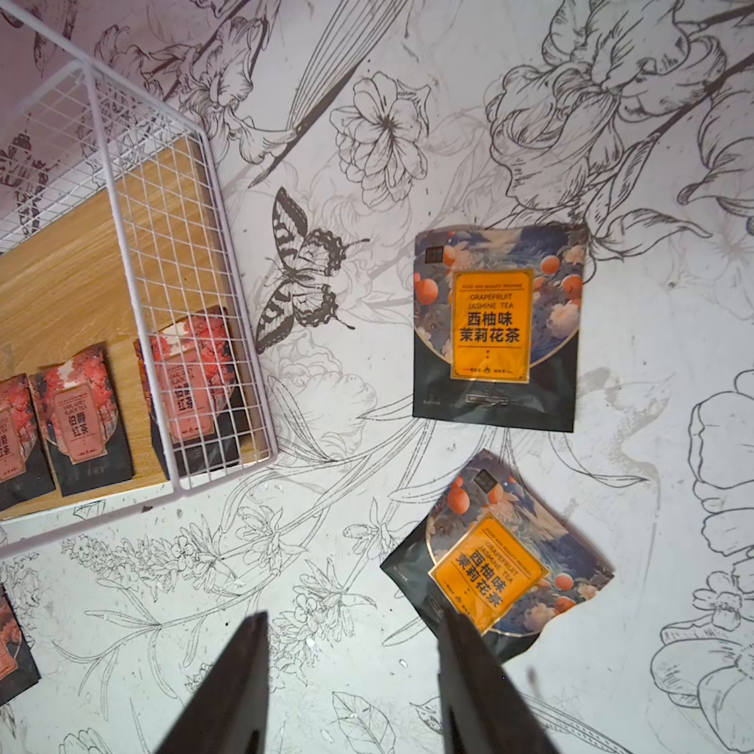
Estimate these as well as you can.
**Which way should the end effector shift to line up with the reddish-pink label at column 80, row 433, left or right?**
Left.

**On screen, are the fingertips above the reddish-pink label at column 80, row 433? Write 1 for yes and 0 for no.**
0.

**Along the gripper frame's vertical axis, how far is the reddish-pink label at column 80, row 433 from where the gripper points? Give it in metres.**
Down by 0.083 metres.

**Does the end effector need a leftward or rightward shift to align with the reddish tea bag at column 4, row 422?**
Left.

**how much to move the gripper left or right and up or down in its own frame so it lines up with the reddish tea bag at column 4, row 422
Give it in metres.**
Left by 0.278 metres and down by 0.092 metres.

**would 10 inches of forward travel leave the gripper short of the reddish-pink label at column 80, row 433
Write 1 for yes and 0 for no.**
0

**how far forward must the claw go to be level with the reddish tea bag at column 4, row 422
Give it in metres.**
0.240 metres.

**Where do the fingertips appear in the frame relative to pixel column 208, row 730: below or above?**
Above.

